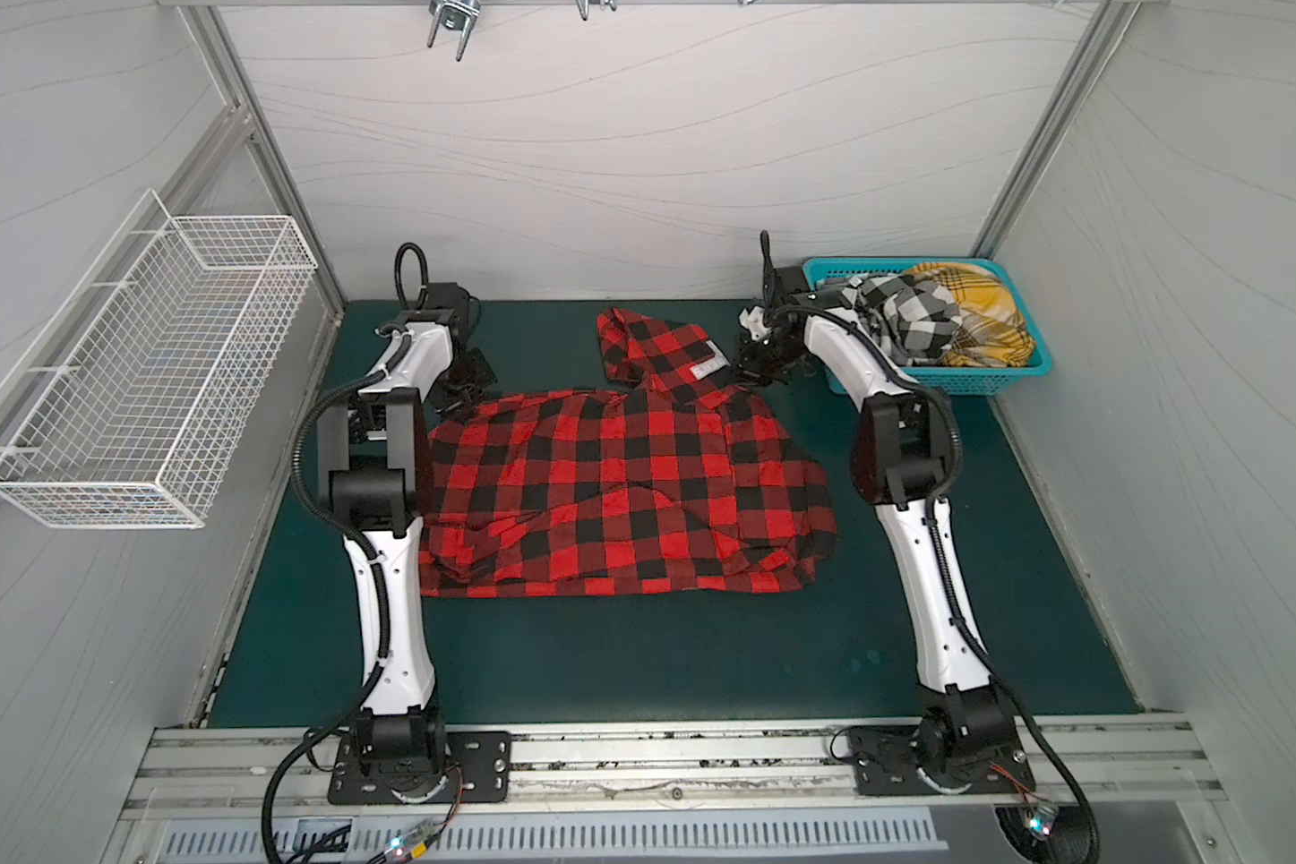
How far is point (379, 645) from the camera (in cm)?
63.4
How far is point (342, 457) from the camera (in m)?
0.613
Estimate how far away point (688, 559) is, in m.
0.908
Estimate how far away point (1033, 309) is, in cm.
108.8
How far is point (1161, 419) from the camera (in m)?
0.814
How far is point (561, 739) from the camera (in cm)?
78.2
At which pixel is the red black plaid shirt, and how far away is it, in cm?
(665, 473), 100.3 cm
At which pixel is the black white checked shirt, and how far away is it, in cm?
(923, 312), 107.0 cm
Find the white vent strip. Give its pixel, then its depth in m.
(180, 846), 0.705 m
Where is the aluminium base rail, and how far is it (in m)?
(184, 771), 0.761 m
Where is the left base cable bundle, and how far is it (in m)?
(328, 861), 0.701 m
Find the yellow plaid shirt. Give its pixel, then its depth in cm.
(993, 332), 105.1 cm
